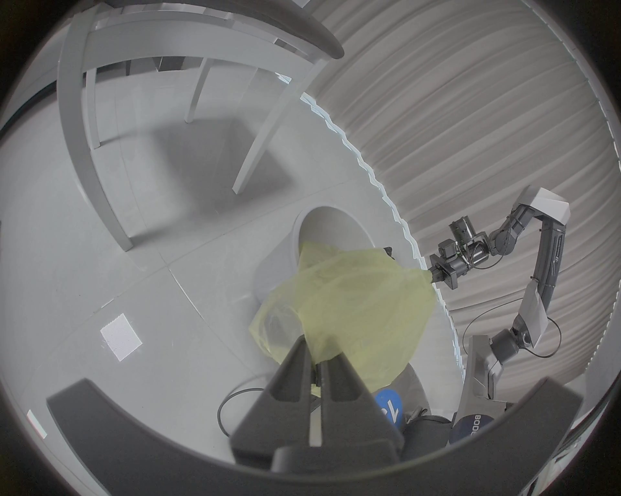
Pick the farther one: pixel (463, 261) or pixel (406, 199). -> Pixel (406, 199) lies farther out.
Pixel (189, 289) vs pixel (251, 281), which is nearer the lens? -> That's pixel (189, 289).
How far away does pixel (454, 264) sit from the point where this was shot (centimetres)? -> 29.3 cm or so.
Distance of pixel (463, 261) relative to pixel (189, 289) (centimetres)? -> It comes to 61.3 cm.
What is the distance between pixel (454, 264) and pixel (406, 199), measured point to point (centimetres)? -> Roughly 116.3 cm in a straight line.
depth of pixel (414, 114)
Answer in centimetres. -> That's 90.8 cm.
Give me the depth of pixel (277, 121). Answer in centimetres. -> I'd estimate 28.5 cm.
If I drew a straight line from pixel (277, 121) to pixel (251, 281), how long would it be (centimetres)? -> Best guess: 37.4 cm.
